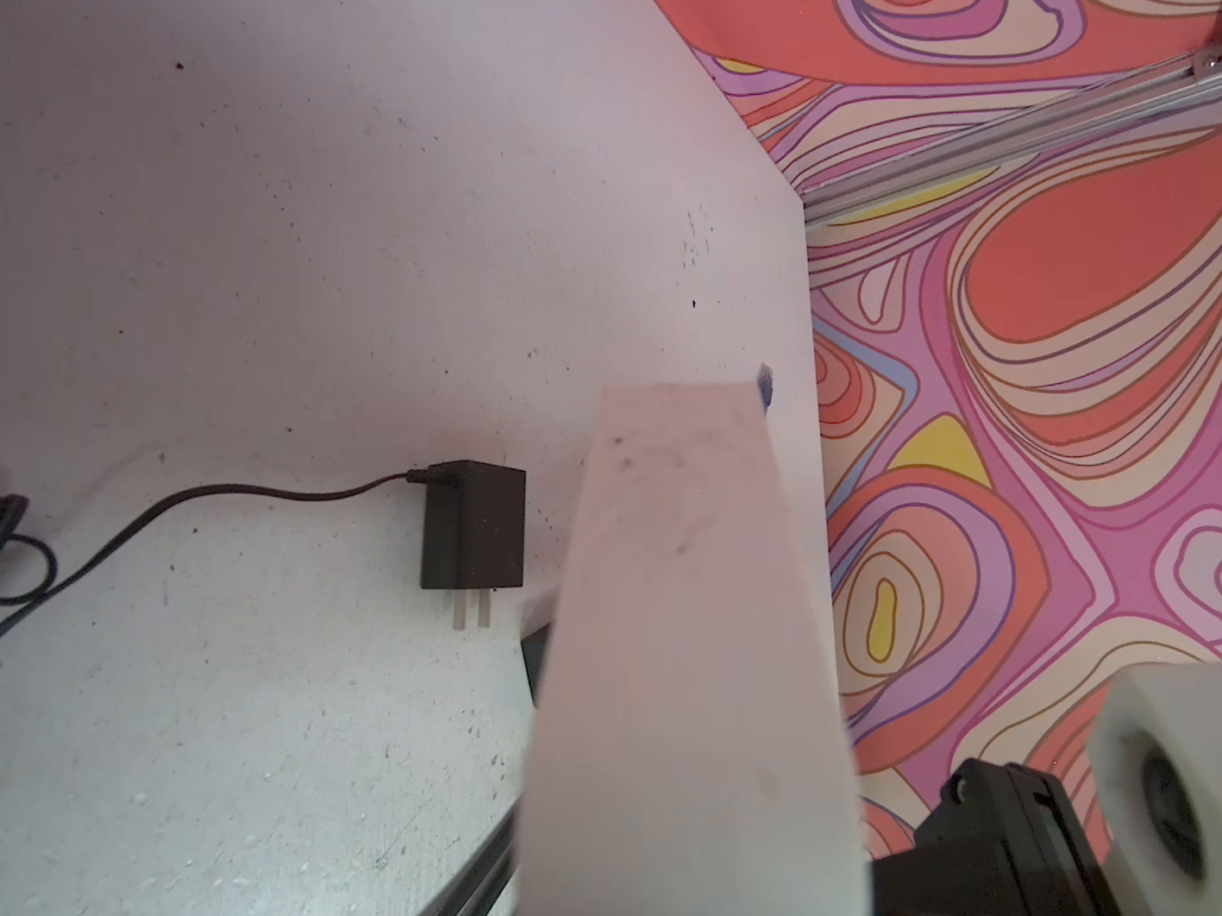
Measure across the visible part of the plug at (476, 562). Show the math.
Real span ≈ 7.3 cm
Opposite edges: (465, 460), (484, 626)
Apparent span = √((484 − 465)² + (626 − 460)²) = 167 px
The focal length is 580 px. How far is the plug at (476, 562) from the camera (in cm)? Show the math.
Distance = focal length × real span ÷ apparent span = 580 × 7.3 ÷ 167 = 25.4 cm
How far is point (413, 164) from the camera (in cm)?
25.5
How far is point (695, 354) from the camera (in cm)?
46.2
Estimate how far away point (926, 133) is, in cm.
69.3
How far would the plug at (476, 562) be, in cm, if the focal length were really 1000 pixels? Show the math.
Distance = focal length × real span ÷ apparent span = 1000 × 7.3 ÷ 167 = 43.7 cm
